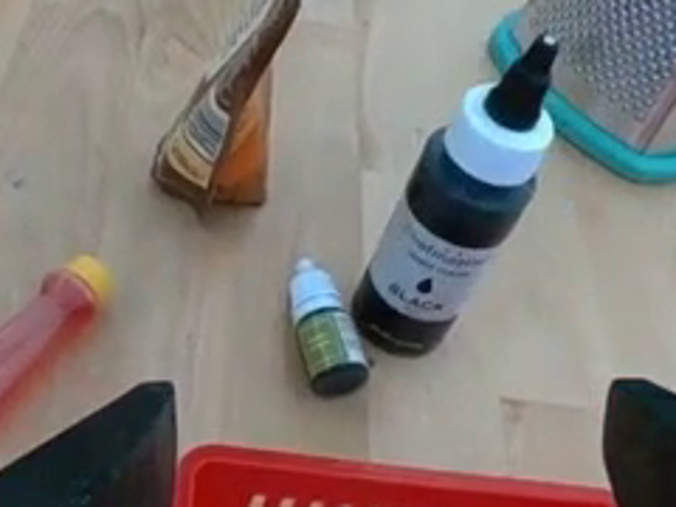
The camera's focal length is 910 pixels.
Query: Estimate the dark bottle located at (468, 195)'s real width, not how big it looks in the image.
1) 6.9 centimetres
2) 3.3 centimetres
Result: 2)
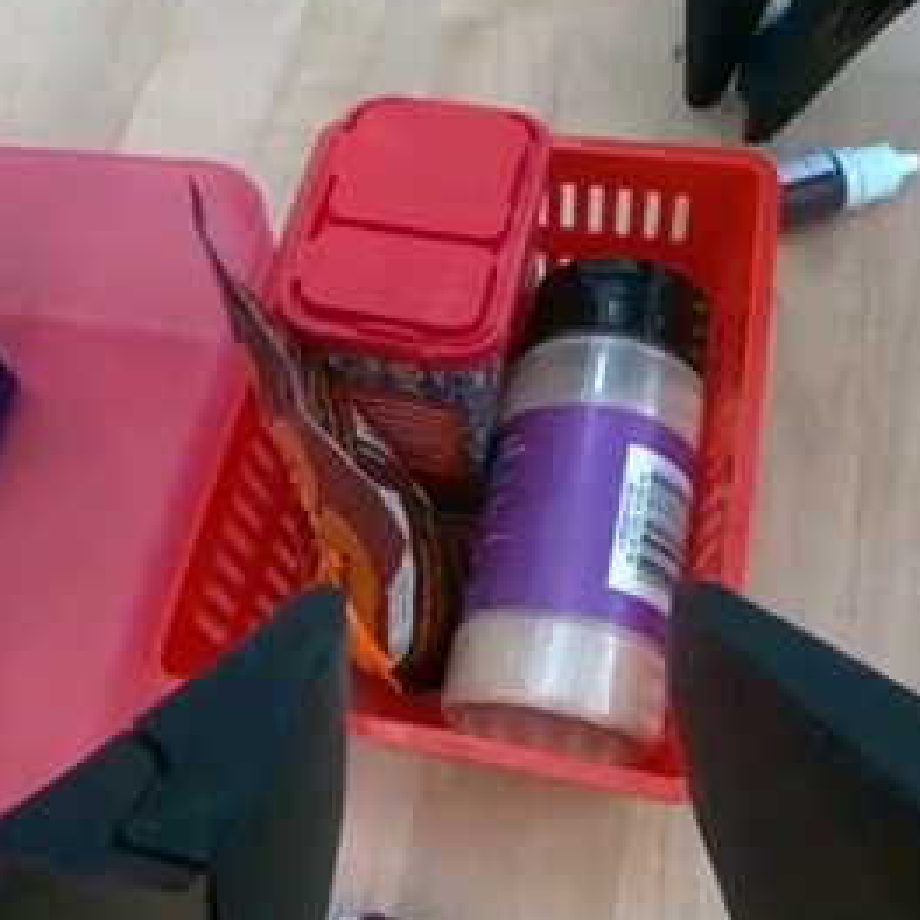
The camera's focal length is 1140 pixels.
Query: Estimate the red-lidded jar located at (404, 260)'s real width, not how big it looks in the image.
1) 1.3 centimetres
2) 0.6 centimetres
3) 2.6 centimetres
4) 5.1 centimetres
Result: 4)
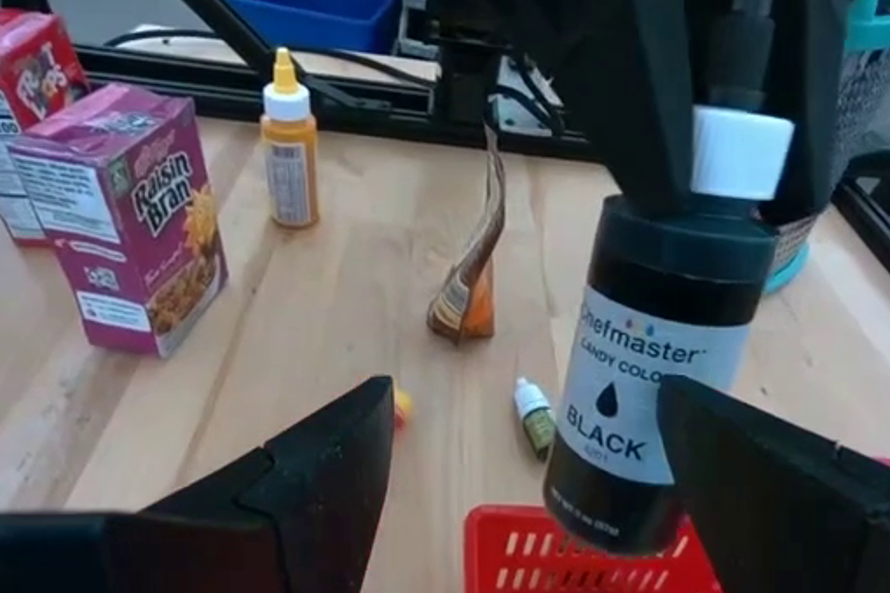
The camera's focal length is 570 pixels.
Query: Estimate the Raisin Bran carton located at (109, 159)'s real width, not how big it looks in the image.
1) 7.9 centimetres
2) 1.7 centimetres
3) 4.8 centimetres
4) 2.9 centimetres
Result: 1)
